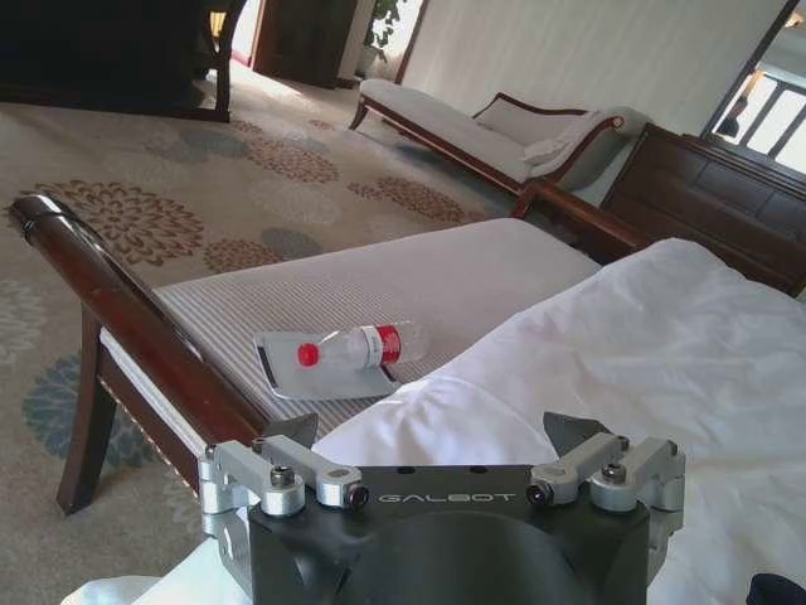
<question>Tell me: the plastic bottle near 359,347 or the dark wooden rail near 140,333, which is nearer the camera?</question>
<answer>The dark wooden rail</answer>
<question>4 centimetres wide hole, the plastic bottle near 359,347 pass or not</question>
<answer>No</answer>
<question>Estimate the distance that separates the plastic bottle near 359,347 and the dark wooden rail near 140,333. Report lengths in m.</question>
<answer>0.313 metres</answer>
